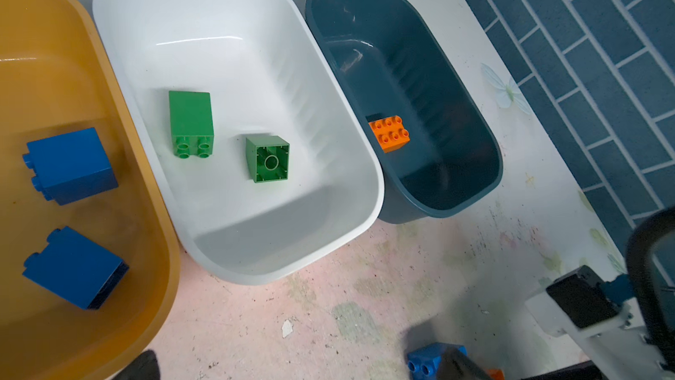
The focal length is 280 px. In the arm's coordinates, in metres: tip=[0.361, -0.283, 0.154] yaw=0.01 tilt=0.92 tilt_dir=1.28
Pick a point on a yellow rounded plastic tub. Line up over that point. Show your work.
Yellow rounded plastic tub: pixel (6, 74)
Where the gripper would land: (226, 341)
Error right in the picture ≈ -0.179 m
Error up in the picture ≈ 0.177 m
Picture right, in the arm's axes = (cos(yaw), sin(yaw)) = (cos(0.01), sin(0.01)) = (1.000, 0.010)
Picture up, in the arm's axes = (-sin(yaw), cos(yaw)) = (-0.010, 1.000)
Move = error right × picture right + error up × picture up = -0.179 × (1.000, 0.010) + 0.177 × (-0.010, 1.000) = (-0.181, 0.175) m
Goal = tip + move = (0.361, -0.283) + (-0.181, 0.175) = (0.180, -0.108) m
Length of the move = √((-0.181)² + 0.175²) = 0.252 m
Lined up before moving (within 0.02 m)? 0.252 ≥ 0.02, so no
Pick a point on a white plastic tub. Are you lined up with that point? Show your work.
White plastic tub: pixel (202, 28)
Where the gripper would land: (226, 341)
Error right in the picture ≈ -0.049 m
Error up in the picture ≈ 0.259 m
Picture right, in the arm's axes = (cos(yaw), sin(yaw)) = (cos(0.01), sin(0.01)) = (1.000, 0.010)
Picture up, in the arm's axes = (-sin(yaw), cos(yaw)) = (-0.010, 1.000)
Move = error right × picture right + error up × picture up = -0.049 × (1.000, 0.010) + 0.259 × (-0.010, 1.000) = (-0.052, 0.259) m
Goal = tip + move = (0.361, -0.283) + (-0.052, 0.259) = (0.309, -0.024) m
Length of the move = √((-0.052)² + 0.259²) = 0.264 m
Lined up (within 0.02 m)? 0.264 ≥ 0.02, so no
